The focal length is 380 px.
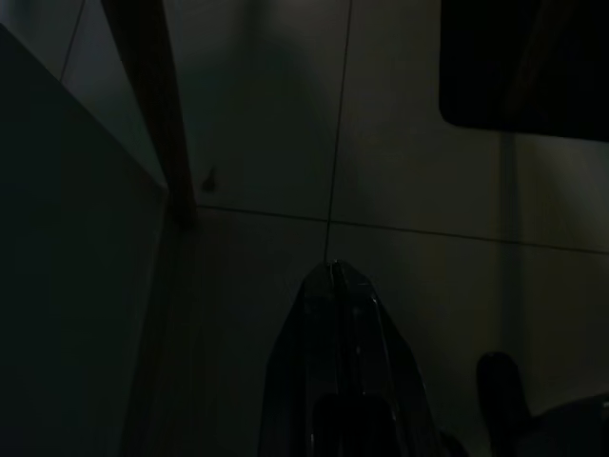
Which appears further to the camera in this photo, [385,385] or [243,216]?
[243,216]

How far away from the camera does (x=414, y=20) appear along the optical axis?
0.858m

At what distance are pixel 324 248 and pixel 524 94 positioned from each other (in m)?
0.494

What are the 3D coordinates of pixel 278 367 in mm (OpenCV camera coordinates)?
(-5, 27, 75)

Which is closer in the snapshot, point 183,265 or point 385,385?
point 385,385

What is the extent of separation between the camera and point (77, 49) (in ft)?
2.725

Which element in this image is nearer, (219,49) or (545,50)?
(545,50)

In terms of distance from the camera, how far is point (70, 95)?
36.8 cm

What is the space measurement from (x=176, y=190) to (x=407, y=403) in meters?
0.577

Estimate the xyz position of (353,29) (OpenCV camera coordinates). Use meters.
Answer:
(0.116, -0.460, 0.852)

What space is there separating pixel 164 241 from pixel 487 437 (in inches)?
26.05

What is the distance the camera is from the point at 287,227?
2.413 ft

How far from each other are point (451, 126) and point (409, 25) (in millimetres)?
264

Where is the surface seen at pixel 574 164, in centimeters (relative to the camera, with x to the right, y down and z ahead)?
(58.0, -14.3, 79.4)

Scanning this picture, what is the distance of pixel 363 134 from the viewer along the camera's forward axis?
0.789 meters

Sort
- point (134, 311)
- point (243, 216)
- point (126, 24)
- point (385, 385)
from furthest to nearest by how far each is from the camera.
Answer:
point (243, 216) → point (134, 311) → point (126, 24) → point (385, 385)

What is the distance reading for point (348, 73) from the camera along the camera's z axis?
82.4cm

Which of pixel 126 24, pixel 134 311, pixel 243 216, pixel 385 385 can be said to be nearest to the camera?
pixel 385 385

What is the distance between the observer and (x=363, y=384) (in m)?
0.067

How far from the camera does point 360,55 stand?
0.835 metres

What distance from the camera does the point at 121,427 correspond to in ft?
1.821

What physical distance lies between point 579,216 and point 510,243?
0.558ft

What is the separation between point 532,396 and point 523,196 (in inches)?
15.09
